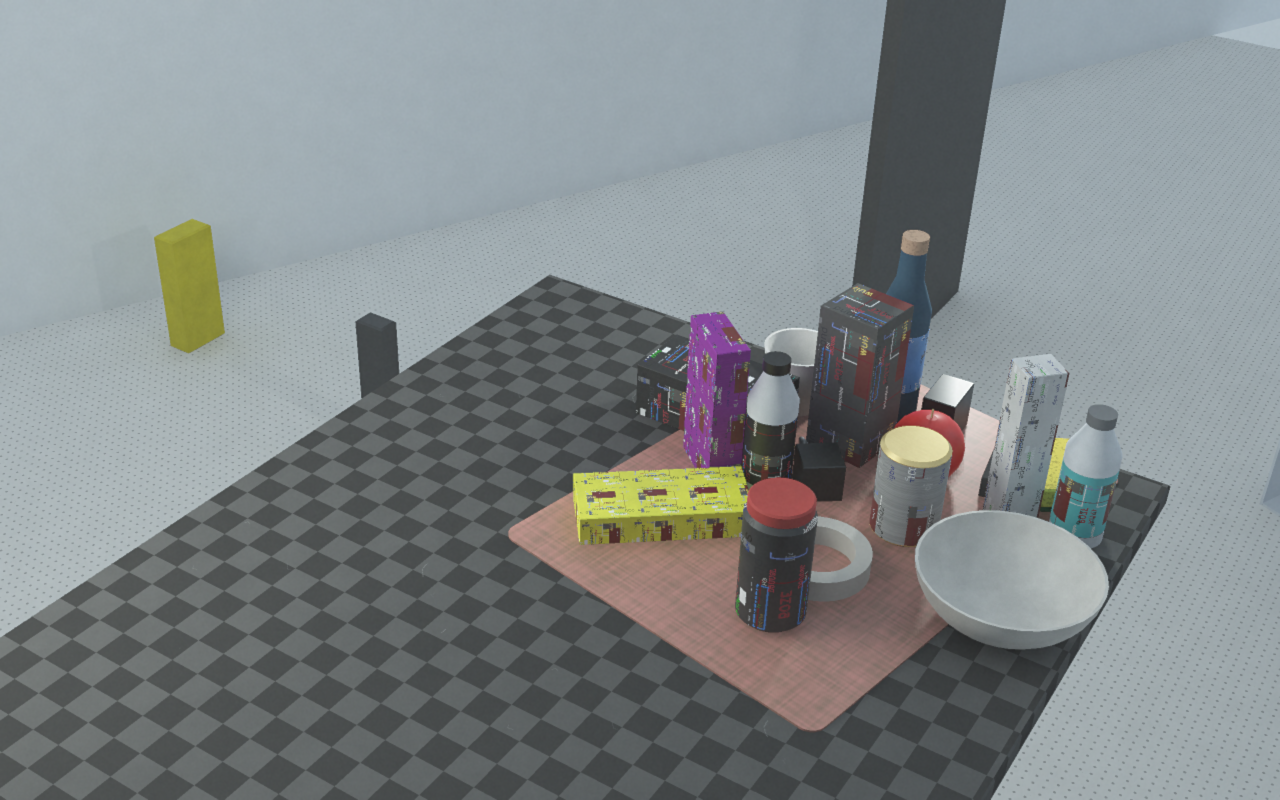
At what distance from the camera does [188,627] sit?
4.843 ft

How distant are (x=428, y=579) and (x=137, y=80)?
231.2cm

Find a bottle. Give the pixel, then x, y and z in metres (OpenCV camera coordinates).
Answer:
(1088, 477), at (0.461, 0.080, 1.572)

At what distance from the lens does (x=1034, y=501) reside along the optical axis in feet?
5.342

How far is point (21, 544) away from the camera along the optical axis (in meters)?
2.928

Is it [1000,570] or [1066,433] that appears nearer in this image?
[1000,570]

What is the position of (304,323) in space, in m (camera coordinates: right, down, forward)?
(-0.805, -0.183, 3.665)

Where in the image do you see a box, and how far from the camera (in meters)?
(659, 505), 1.604 meters

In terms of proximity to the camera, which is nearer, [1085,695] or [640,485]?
[640,485]

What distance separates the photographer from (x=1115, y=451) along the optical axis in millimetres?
1566

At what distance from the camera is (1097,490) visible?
5.181 feet

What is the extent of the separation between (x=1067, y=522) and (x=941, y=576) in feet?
0.545

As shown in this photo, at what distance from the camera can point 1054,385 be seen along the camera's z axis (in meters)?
1.547

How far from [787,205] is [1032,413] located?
2801 mm

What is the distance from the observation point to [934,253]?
142.94 inches

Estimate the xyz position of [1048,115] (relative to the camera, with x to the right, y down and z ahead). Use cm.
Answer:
(131.9, -91.8, 493.3)

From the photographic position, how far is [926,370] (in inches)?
140.76

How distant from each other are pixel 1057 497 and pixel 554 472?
0.546m

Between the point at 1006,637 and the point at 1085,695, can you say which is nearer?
the point at 1006,637
